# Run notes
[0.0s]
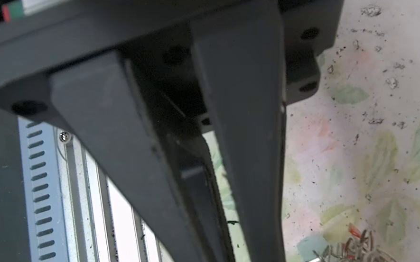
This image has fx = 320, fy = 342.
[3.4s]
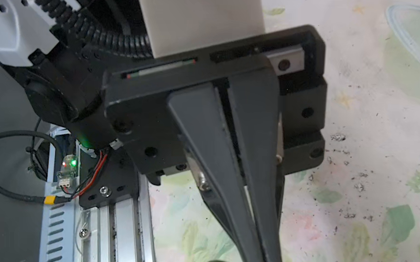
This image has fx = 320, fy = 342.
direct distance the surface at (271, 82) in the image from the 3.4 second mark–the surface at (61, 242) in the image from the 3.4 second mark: 13.9 inches
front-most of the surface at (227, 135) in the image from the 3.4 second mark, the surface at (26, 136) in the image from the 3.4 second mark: the surface at (227, 135) in the image from the 3.4 second mark
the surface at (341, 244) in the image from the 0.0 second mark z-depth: 9.5 inches
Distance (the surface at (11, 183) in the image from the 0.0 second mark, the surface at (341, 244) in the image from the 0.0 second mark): 13.1 inches
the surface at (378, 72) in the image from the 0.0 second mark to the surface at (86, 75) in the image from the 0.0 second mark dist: 10.5 inches
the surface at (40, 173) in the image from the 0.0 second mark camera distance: 14.1 inches
